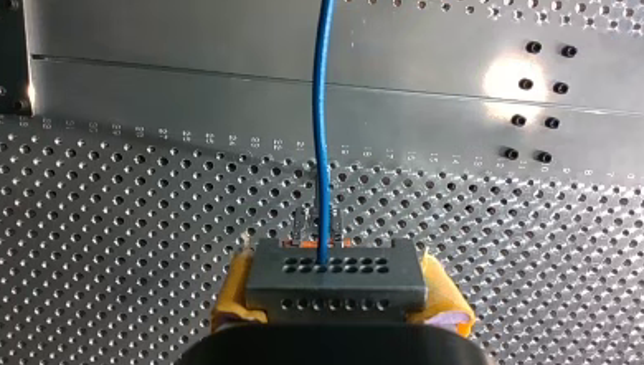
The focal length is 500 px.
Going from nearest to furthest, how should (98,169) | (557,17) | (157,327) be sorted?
1. (557,17)
2. (98,169)
3. (157,327)

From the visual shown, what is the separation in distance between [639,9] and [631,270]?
238 mm

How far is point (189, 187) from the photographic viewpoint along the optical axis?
0.46 metres

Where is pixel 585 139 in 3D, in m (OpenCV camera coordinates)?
(0.232, -0.038, 0.439)

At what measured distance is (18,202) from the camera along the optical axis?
1.504ft

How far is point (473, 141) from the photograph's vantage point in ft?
1.44

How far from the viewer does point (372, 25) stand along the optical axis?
1.357 ft

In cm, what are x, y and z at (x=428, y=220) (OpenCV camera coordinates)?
(9.9, 3.5, 46.0)

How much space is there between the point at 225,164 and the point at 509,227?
268mm

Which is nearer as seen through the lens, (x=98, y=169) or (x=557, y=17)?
(x=557, y=17)

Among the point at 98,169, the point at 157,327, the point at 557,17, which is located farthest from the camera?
the point at 157,327

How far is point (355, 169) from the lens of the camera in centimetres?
44.8

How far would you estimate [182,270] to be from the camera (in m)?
0.47

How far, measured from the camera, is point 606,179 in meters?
0.45

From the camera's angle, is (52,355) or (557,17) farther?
(52,355)

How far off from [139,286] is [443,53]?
0.35 metres

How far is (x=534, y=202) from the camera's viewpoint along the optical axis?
45.5 centimetres

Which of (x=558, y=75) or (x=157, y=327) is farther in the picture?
(x=157, y=327)

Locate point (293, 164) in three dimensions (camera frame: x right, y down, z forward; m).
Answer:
(-0.026, -0.016, 0.445)

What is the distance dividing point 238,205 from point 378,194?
129 mm

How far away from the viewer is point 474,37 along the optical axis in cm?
41.6

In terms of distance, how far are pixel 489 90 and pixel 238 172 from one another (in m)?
0.23

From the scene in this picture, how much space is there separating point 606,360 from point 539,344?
0.247 ft
